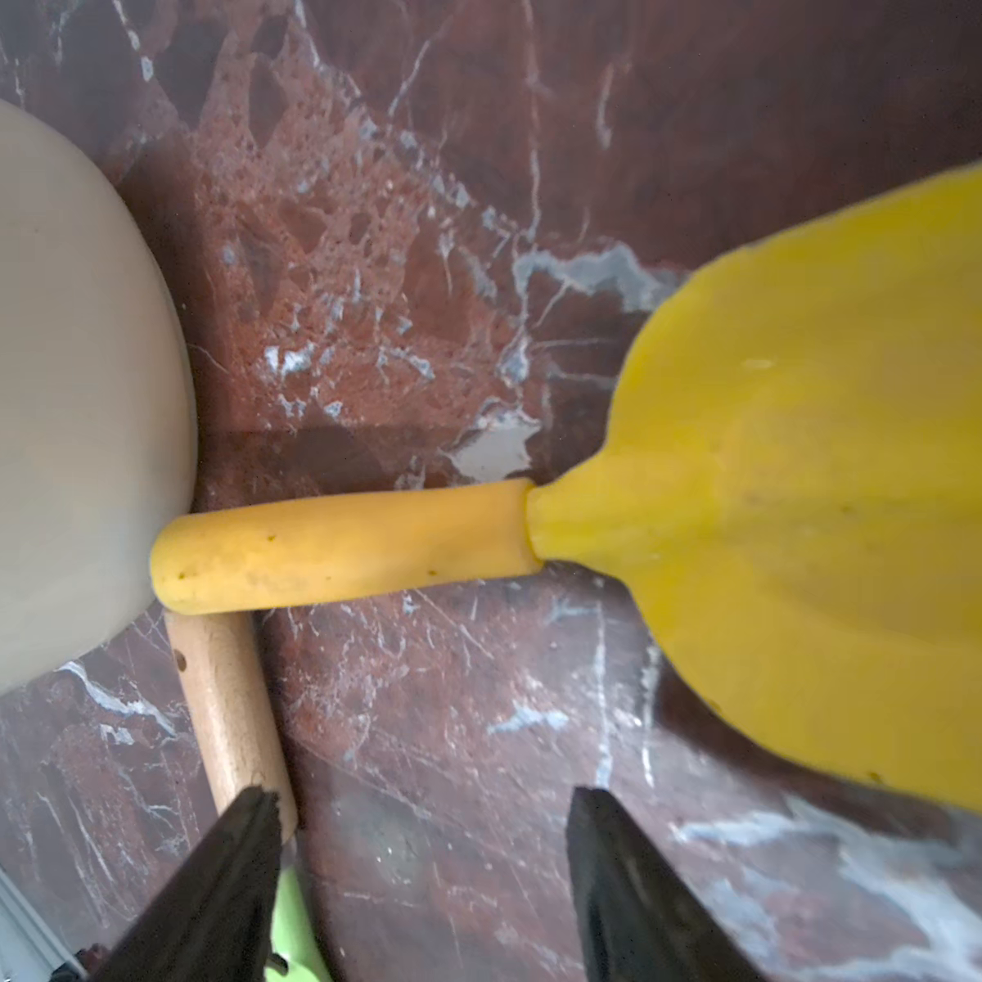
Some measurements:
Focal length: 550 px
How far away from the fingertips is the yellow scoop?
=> Approximately 8.4 centimetres.
